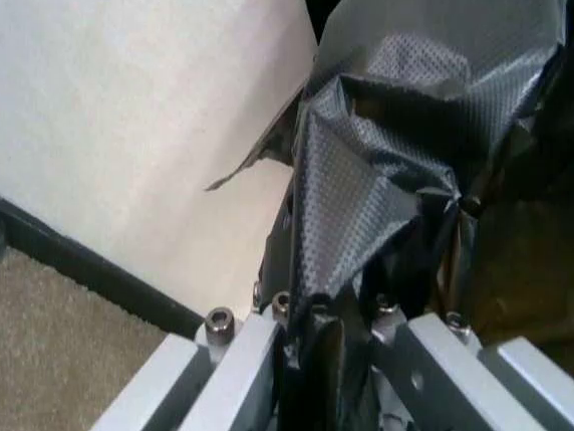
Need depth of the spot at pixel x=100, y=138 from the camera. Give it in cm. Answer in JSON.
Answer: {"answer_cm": 34}
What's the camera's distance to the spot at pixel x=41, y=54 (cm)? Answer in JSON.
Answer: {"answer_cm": 29}
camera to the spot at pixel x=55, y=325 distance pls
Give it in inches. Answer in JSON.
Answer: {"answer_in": 16}
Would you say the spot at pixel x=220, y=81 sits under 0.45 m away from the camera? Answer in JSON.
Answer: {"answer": true}
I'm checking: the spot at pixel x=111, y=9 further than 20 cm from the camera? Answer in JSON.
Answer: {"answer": true}
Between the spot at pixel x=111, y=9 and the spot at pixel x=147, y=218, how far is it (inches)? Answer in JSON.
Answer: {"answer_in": 7}
